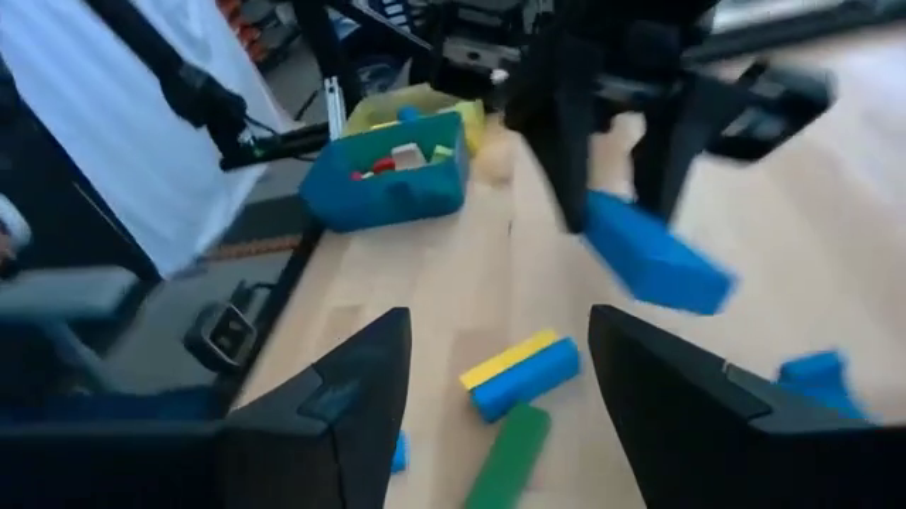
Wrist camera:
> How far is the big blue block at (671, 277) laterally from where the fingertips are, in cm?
Estimate: 5.5 cm to the right.
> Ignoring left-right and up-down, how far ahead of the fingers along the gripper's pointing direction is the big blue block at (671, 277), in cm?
The big blue block at (671, 277): 2.9 cm.
